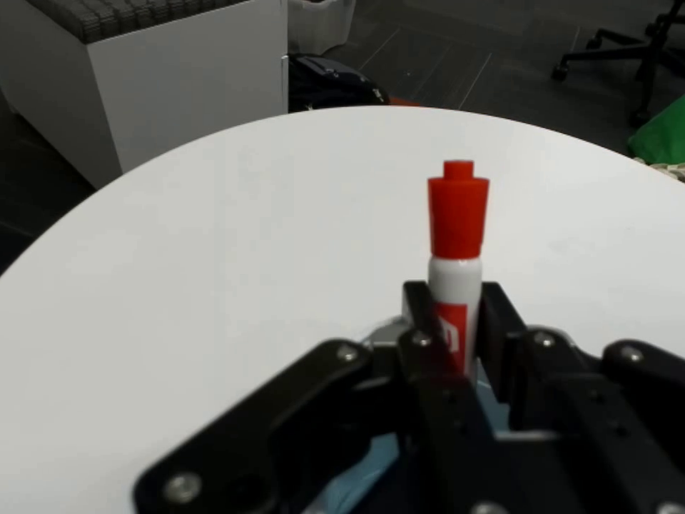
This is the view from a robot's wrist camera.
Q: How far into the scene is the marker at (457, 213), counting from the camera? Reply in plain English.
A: About 14.8 centimetres from the camera.
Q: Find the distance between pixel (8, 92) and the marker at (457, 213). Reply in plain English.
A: Estimated: 162.7 centimetres.
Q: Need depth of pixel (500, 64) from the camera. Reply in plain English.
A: 204.1 centimetres or so.
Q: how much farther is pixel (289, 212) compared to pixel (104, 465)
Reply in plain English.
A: It's 13.5 centimetres farther away.
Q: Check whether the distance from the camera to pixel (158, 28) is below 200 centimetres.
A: yes
